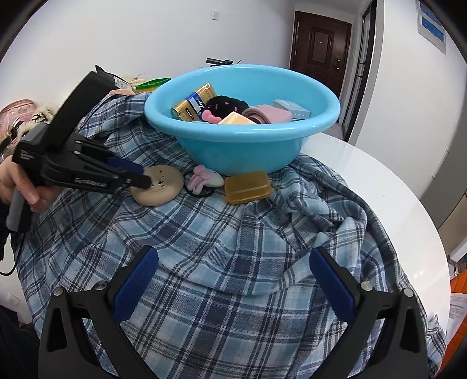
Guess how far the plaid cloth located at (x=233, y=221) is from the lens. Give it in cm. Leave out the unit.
21.5

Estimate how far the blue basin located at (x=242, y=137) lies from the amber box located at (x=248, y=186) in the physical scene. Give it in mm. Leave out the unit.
83

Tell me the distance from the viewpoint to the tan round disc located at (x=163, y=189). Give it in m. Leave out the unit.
0.229

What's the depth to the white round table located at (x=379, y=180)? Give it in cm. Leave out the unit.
30.3

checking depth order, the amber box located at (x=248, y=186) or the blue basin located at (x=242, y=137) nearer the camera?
blue basin

